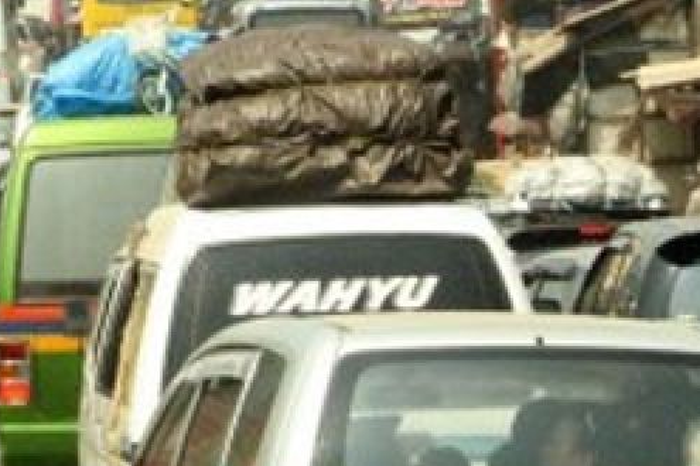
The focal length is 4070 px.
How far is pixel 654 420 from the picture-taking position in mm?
9983

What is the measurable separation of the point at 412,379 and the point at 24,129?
1504cm

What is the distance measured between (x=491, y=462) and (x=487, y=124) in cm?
5455

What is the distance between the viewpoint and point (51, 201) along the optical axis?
73.0 feet

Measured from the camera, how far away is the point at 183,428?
11.3m

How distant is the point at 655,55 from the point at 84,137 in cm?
2819

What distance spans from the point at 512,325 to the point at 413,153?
10573 mm

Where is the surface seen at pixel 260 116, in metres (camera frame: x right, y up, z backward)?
(-0.45, 0.59, -20.55)

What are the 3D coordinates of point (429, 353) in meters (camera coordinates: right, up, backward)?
(0.19, -0.30, -9.95)

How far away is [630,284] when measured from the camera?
67.2 feet

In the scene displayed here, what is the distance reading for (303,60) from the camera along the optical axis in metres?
21.7

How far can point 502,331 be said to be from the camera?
33.1ft

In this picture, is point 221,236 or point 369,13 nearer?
point 221,236

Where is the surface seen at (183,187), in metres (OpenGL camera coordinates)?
(-0.83, 0.23, -20.32)

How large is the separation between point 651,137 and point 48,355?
29183mm

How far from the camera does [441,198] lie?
20241 mm

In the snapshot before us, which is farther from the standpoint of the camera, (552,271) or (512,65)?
(512,65)

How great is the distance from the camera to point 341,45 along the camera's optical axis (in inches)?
866

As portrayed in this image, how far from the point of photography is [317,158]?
20.6m

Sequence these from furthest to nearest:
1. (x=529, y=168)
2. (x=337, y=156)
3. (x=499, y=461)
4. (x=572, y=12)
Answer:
(x=572, y=12)
(x=529, y=168)
(x=337, y=156)
(x=499, y=461)

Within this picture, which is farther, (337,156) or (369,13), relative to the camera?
(369,13)

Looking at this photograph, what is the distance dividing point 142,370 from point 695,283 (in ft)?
14.9

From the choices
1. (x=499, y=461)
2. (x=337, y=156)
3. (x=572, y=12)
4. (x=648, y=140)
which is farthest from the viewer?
(x=572, y=12)
